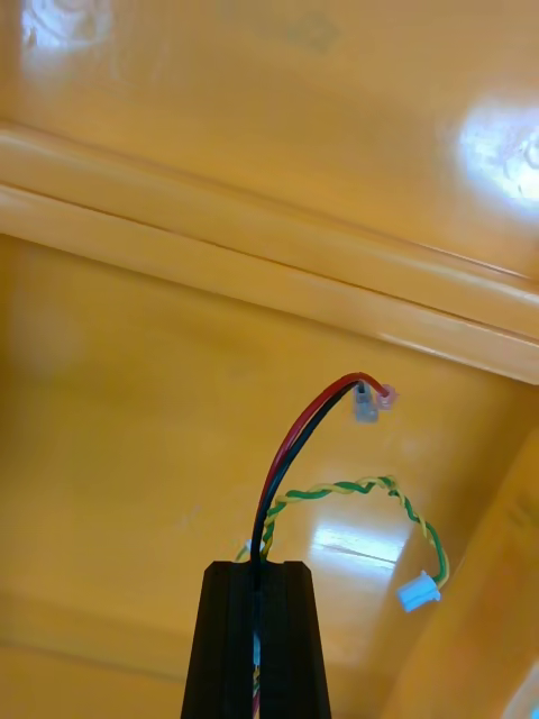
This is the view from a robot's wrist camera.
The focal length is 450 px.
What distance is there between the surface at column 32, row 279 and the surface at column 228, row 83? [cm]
12.6 centimetres
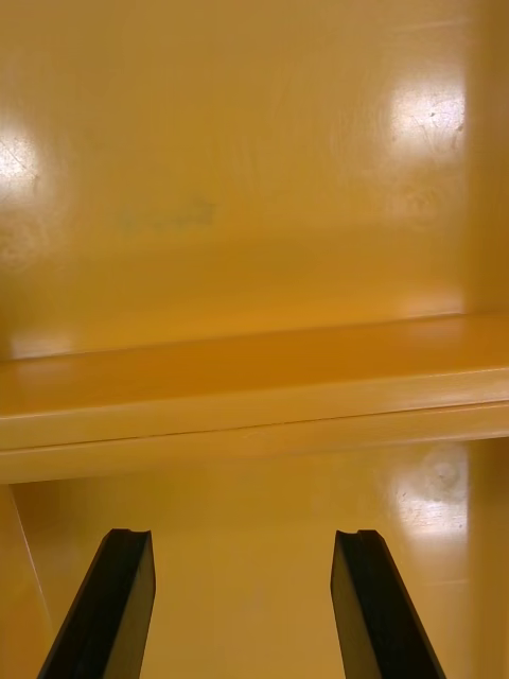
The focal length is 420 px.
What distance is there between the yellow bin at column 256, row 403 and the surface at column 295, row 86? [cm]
14.6 centimetres
